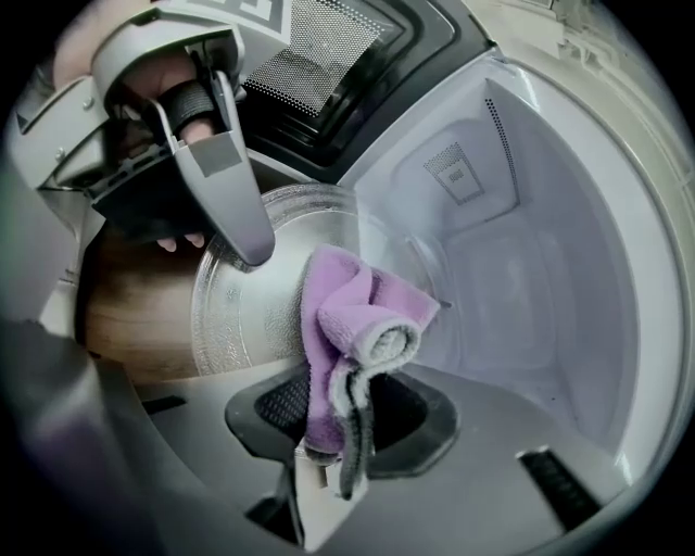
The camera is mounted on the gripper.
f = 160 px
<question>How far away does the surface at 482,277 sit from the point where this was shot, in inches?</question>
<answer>Maybe 10.6 in.</answer>
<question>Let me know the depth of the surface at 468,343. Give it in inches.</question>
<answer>Roughly 10.5 in.</answer>
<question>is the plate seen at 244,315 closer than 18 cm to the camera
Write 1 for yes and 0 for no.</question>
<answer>1</answer>
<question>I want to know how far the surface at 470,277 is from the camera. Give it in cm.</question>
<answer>I'd estimate 29.1 cm.</answer>
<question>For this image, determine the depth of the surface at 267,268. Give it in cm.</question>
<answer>The depth is 11.5 cm.</answer>
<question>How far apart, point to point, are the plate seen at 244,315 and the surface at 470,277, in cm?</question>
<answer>Somewhere around 37.5 cm.</answer>
